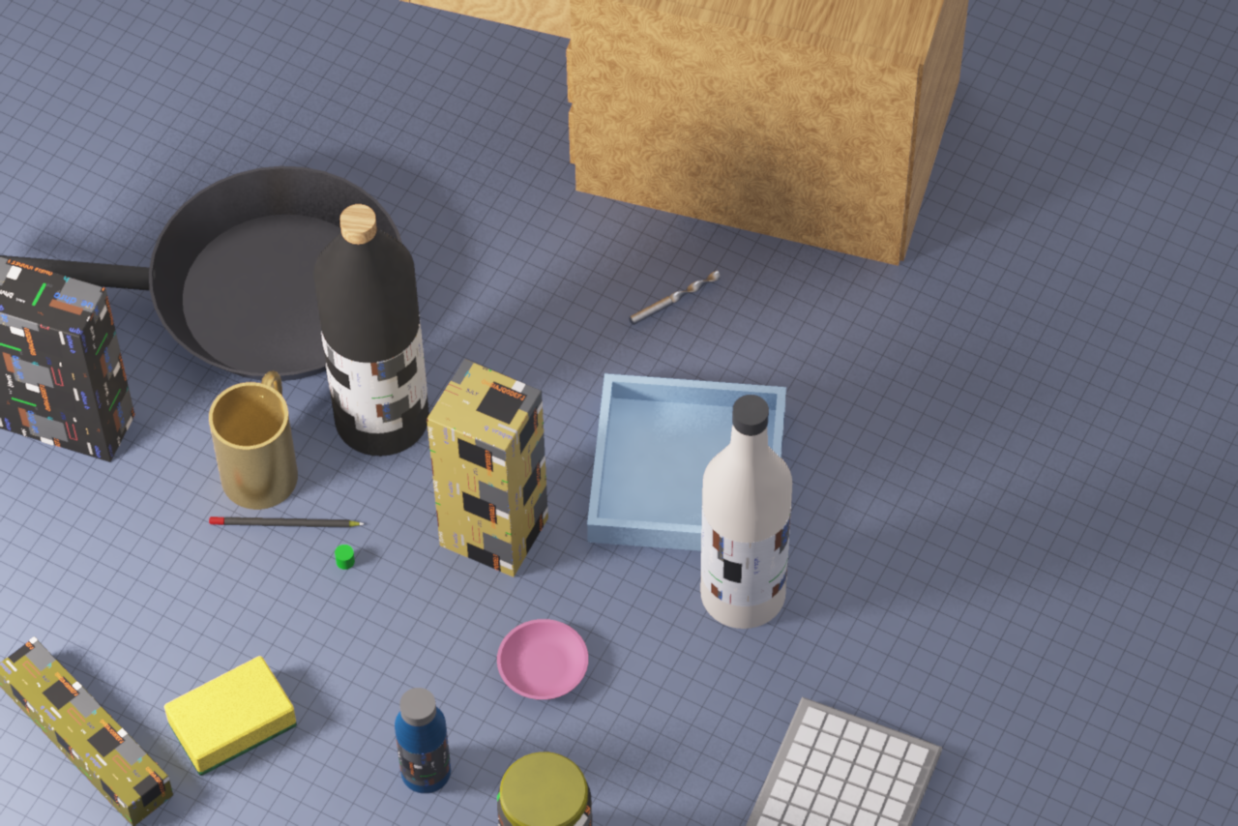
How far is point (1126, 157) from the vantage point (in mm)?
3423

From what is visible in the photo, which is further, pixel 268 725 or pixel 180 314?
pixel 180 314

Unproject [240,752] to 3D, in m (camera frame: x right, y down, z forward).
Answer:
(-0.329, 0.295, 3.078)

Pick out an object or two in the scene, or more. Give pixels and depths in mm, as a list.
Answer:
- tray [663, 456]: 3241 mm
- bottle [746, 523]: 2993 mm

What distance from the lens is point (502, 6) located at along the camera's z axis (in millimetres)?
3238

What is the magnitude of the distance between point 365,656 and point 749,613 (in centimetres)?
34.2

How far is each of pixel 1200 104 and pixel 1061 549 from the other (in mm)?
531

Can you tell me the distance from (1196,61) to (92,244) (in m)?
1.09

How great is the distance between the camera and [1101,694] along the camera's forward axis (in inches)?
122.31

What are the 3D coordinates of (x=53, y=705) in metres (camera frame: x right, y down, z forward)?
(-0.490, 0.254, 3.067)

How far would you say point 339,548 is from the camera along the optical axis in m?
3.17

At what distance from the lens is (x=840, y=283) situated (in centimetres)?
334.6

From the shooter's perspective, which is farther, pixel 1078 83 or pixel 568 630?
pixel 1078 83

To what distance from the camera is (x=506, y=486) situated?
9.988 ft

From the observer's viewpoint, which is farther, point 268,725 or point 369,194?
point 369,194

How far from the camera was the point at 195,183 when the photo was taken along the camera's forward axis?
341.7 cm

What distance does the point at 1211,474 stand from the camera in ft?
10.59

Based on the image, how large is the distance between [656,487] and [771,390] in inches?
5.51
